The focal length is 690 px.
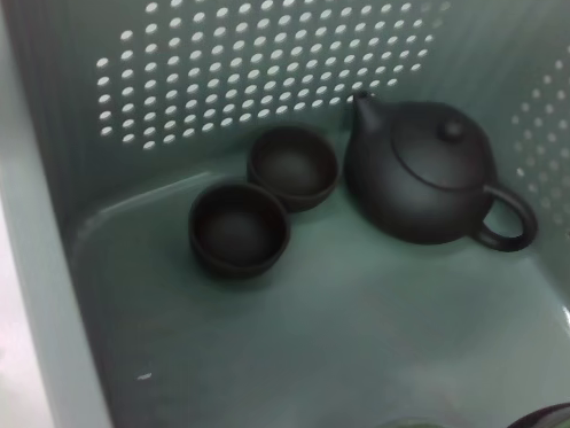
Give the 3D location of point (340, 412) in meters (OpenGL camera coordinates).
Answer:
(0.025, -0.089, -0.315)

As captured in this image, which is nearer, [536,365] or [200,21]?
[200,21]

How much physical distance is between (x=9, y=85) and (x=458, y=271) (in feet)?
0.865

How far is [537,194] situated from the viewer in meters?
0.362

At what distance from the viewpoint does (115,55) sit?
271mm

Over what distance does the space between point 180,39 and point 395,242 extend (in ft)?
0.517

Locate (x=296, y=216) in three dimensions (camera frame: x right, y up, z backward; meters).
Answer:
(0.006, -0.001, -0.363)

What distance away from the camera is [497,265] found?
37.2 cm

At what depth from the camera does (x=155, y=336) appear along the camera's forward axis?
12.45 inches

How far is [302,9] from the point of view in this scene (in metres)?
0.298

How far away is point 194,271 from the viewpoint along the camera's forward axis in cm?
33.6

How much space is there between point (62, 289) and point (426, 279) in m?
0.235

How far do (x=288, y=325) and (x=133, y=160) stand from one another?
107mm

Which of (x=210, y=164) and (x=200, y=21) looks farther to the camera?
(x=210, y=164)

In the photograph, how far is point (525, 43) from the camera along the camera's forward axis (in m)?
0.333

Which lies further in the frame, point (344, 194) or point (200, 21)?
point (344, 194)

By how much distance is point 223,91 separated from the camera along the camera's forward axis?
31.7cm

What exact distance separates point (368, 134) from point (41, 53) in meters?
0.165

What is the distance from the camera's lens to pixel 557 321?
361 mm

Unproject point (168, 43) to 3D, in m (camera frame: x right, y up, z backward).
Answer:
(-0.047, 0.068, -0.278)

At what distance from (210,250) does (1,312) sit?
9.6cm
